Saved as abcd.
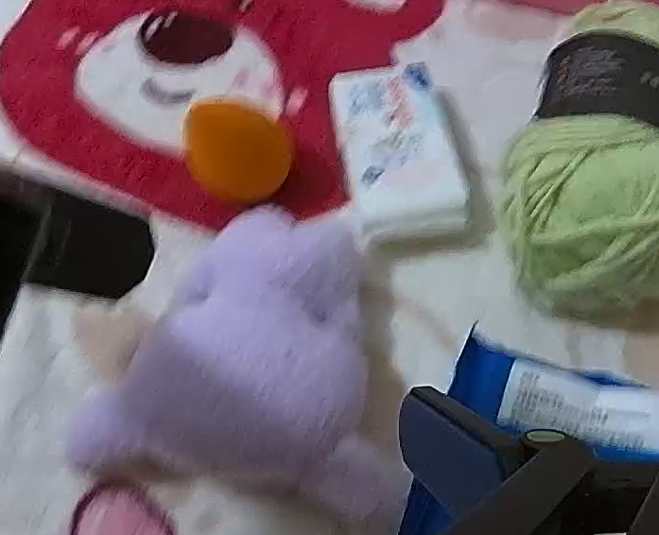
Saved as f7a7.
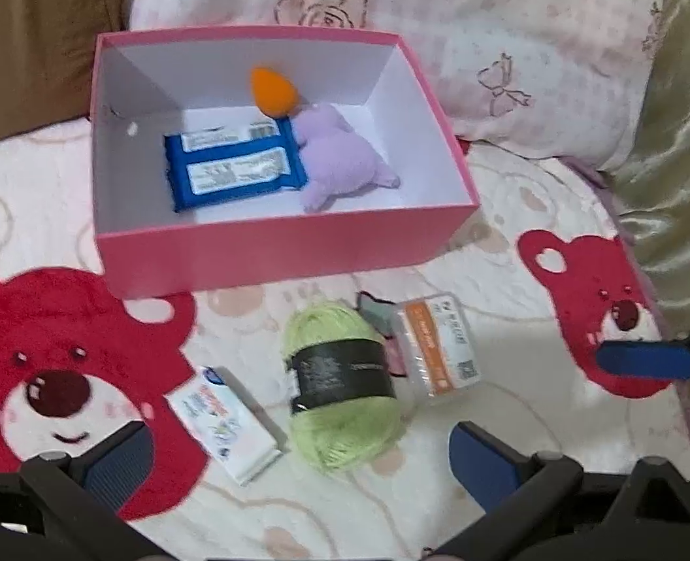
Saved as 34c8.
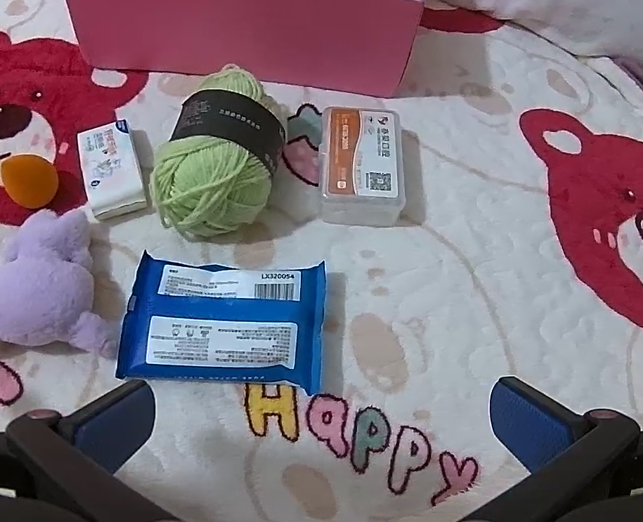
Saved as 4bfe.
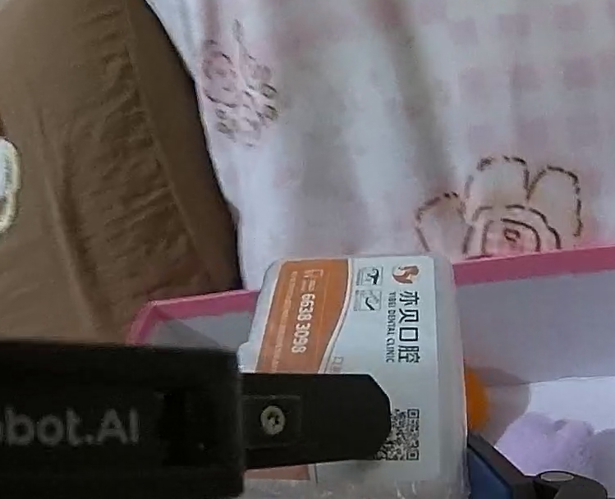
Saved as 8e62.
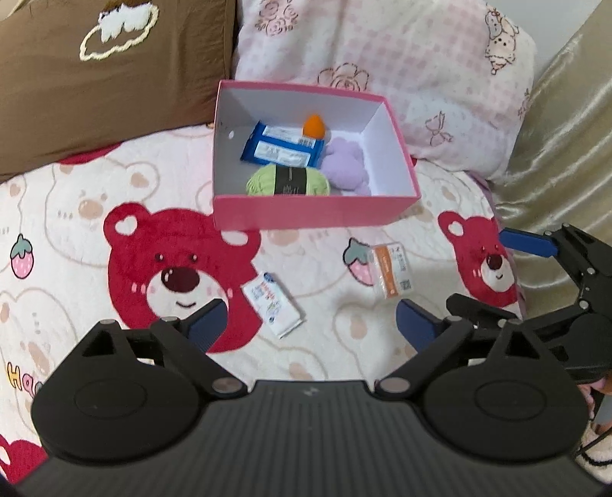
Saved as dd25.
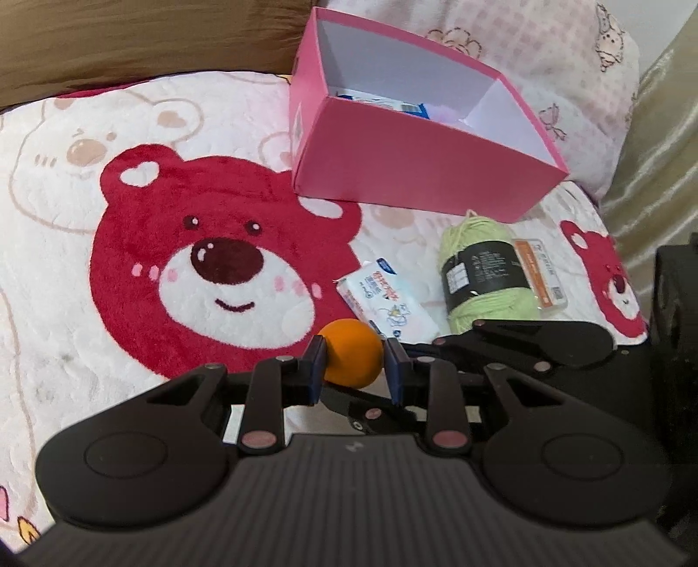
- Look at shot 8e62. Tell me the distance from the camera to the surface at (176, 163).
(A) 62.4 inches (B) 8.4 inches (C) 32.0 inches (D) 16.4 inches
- D
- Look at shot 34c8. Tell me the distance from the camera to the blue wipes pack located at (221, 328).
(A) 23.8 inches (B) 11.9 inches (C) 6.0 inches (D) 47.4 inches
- B
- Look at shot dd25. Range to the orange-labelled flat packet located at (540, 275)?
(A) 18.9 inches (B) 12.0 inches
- B
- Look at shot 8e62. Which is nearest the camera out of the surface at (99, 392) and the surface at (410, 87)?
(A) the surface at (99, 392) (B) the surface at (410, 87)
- A
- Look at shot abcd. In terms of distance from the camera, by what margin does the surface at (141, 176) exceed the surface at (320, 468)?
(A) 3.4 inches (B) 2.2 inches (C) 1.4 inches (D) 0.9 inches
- A
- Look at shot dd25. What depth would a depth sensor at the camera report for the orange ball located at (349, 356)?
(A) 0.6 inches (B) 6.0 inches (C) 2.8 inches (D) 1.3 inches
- B
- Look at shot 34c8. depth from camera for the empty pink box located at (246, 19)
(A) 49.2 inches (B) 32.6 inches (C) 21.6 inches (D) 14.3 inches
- D
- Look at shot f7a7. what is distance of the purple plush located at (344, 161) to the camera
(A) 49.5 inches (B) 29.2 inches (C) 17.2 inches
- C
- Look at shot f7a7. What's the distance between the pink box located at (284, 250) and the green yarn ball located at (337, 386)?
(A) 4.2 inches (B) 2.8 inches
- A
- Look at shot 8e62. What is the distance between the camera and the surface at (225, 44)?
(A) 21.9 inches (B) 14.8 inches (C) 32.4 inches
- B
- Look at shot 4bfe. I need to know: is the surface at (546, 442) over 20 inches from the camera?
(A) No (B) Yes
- A
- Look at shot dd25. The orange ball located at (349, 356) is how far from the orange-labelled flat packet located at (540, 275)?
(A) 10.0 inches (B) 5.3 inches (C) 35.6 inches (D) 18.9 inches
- A
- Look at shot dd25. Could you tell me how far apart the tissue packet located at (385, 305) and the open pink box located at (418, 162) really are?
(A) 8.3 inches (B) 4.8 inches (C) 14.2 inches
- B
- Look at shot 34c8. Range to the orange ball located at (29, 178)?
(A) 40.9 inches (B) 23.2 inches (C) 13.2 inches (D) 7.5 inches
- C
